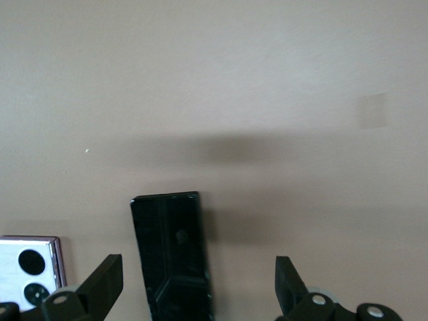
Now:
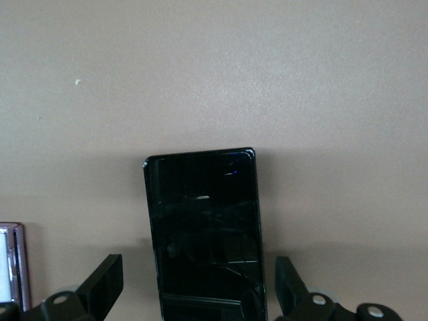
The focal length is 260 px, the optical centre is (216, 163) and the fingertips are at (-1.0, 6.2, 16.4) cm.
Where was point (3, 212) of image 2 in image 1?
[45, 230]
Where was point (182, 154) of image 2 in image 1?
[152, 196]
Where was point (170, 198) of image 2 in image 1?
[146, 224]
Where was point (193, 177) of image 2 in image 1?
[160, 211]
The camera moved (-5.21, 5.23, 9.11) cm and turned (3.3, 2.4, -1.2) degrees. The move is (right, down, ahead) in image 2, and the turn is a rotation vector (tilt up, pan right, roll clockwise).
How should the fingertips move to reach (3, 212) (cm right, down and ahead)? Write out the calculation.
Match in image 1: (45, 230)
Lens distortion: small
Without the rotation = (45, 230) rotated by (-3.3, -2.4, 1.2) degrees = (24, 245)
Shift in y = 245 - 212 = 33 px
Pixels from centre = 245 - 163 = 82 px
Depth = (focal length × move down - pixels from centre × move ahead) / shift = (260 × 5.23 - 82 × 9.11) / 33 = (1359.8 - 747.02) / 33 = 612.78 / 33 = 18.6 cm
Right of the camera ≈ -15.4 cm
Down from the camera ≈ 3.6 cm
Offset = (right, down, depth) - fingertips = (-15.4, 3.6, 18.6) - (-1.0, 6.2, 16.4) = (-14.4, -2.6, 2.2) cm
Would closing now pinch that exact spot? no
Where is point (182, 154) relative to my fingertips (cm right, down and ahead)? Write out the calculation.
Match in image 1: (152, 196)
Lens distortion: small
Without the rotation = (152, 196) rotated by (-3.3, -2.4, 1.2) degrees = (139, 210)
Shift in y = 210 - 154 = 56 px
Pixels from centre = 210 - 163 = 47 px
Depth = (focal length × move down - pixels from centre × move ahead) / shift = (260 × 5.23 - 47 × 9.11) / 56 = (1359.8 - 428.17) / 56 = 931.63 / 56 = 16.6 cm
Right of the camera = (x - centre x) × depth / focal length = (182 - 216) × 16.6 / 260 = -2.2 cm
Down from the camera = (y - centre y) × depth / focal length = (154 - 163) × 16.6 / 260 = -0.6 cm
Offset = (right, down, depth) - fingertips = (-2.2, -0.6, 16.6) - (-1.0, 6.2, 16.4) = (-1.2, -6.8, 0.2) cm
Would closing now pinch that exact spot? no
